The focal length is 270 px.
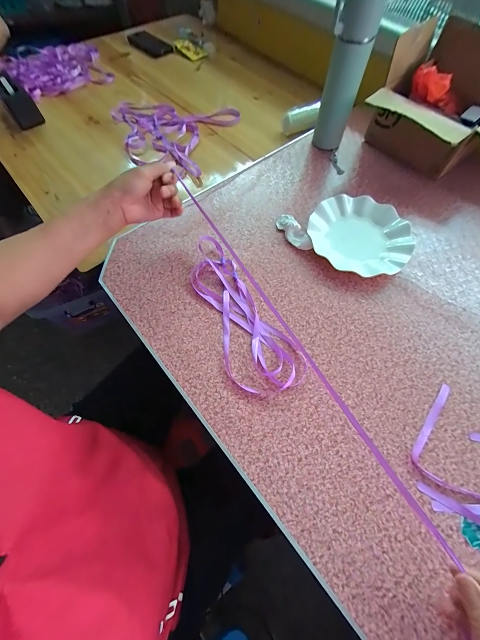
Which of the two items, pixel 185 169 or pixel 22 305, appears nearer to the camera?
pixel 22 305

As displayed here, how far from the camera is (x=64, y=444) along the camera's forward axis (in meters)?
0.253

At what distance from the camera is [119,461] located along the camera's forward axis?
0.329 meters

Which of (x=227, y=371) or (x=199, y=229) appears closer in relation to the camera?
(x=227, y=371)

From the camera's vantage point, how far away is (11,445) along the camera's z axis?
21.4cm

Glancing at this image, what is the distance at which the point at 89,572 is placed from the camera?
197 millimetres

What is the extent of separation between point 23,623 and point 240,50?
1.288 m

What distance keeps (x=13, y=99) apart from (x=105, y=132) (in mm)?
269

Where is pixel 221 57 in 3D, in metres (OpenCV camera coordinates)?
(-0.058, -0.805, 0.817)

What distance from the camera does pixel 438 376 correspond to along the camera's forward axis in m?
0.393

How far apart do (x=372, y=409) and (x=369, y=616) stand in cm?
21.5

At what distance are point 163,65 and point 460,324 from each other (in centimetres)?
108.5

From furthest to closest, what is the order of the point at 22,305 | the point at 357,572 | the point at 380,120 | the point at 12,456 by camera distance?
the point at 380,120
the point at 22,305
the point at 357,572
the point at 12,456

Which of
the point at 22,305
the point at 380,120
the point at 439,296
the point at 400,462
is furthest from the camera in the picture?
the point at 380,120

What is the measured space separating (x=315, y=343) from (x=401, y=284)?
0.639 feet

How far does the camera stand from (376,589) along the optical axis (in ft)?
0.951

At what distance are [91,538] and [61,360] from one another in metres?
1.218

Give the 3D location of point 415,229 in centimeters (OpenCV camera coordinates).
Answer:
(33.7, -17.5, 51.2)

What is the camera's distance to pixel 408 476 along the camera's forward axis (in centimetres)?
33.7

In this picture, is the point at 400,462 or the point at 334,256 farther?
the point at 334,256

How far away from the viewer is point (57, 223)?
379mm

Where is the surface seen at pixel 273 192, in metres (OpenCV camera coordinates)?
(0.069, -0.267, 0.557)

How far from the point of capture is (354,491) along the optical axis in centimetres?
33.0
